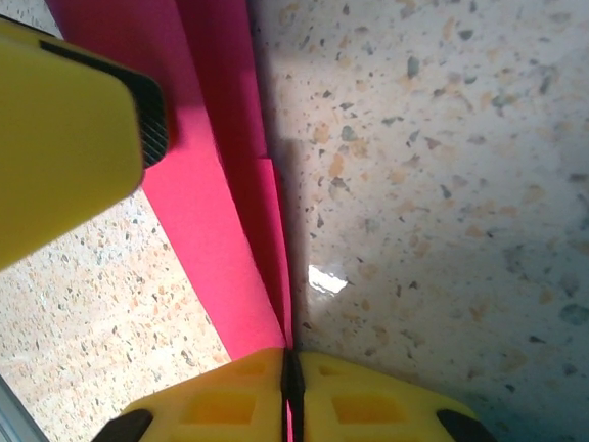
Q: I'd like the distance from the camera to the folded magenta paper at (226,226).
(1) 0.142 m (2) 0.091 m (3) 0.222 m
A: (2) 0.091 m
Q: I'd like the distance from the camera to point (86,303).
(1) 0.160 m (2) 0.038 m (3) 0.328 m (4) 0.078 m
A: (1) 0.160 m
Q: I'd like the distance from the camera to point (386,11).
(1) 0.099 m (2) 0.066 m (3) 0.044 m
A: (2) 0.066 m
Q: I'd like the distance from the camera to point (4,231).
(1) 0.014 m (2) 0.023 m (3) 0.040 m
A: (3) 0.040 m
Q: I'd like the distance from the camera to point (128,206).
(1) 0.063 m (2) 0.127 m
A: (2) 0.127 m
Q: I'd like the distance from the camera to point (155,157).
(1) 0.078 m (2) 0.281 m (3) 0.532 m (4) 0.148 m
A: (1) 0.078 m
